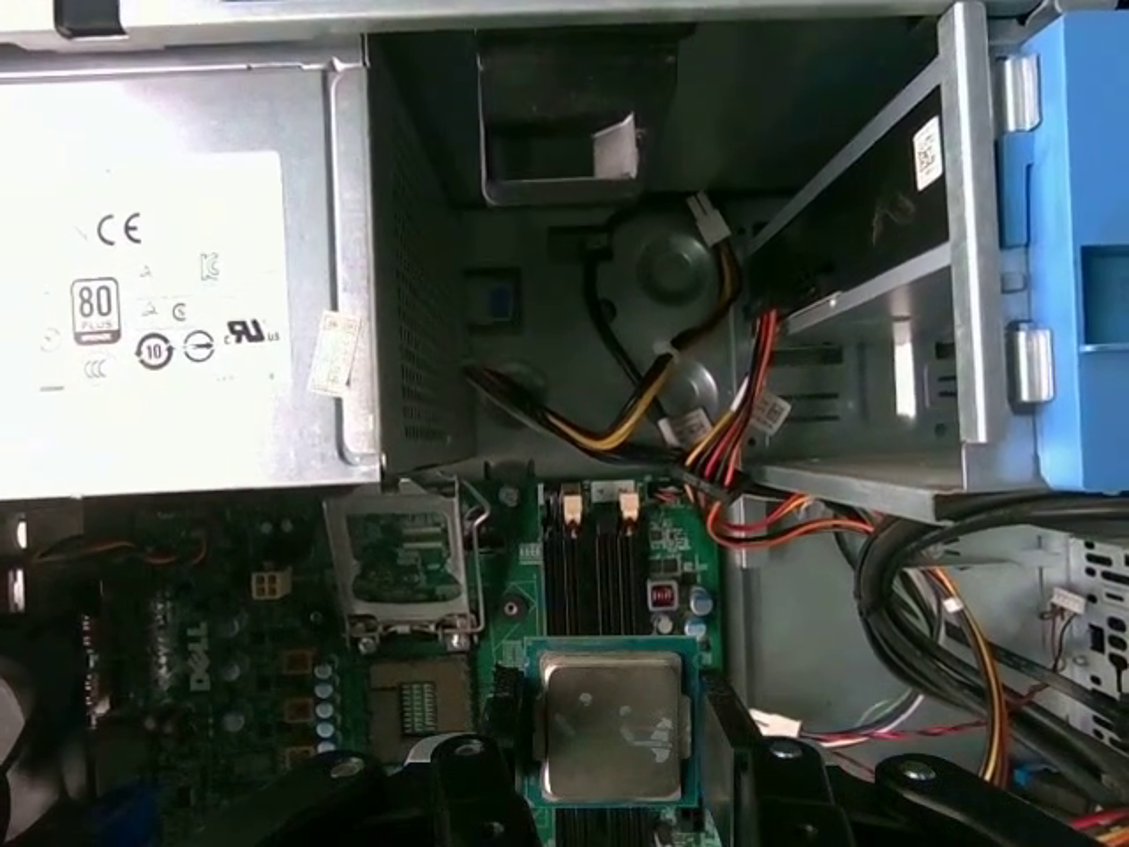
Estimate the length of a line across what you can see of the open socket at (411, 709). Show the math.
Actual size ≈ 3.8 cm
Edge pixels: (371, 712), (471, 707)
Size in the image = √((471 - 371)² + (712 - 707)²) = 100 px
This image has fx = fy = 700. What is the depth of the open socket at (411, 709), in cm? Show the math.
Depth = focal length × actual size / size in the image = 700 × 3.8 / 100 = 26.6 cm
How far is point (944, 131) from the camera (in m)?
0.126
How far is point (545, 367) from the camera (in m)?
0.278
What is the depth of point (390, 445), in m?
0.131
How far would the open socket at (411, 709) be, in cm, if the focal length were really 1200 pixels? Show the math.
Depth = focal length × actual size / size in the image = 1200 × 3.8 / 100 = 45.6 cm
